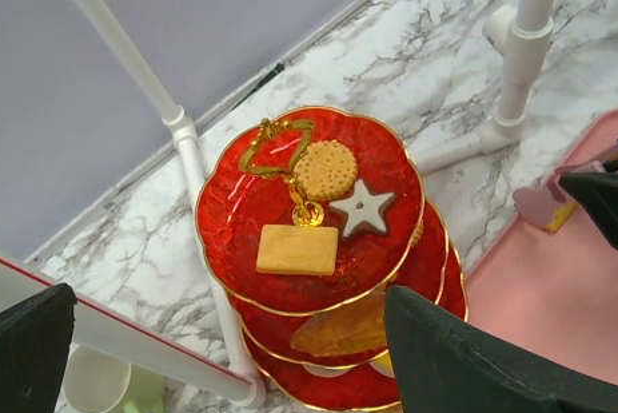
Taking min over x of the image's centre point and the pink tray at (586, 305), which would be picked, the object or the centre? the centre
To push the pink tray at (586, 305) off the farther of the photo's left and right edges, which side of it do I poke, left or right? right
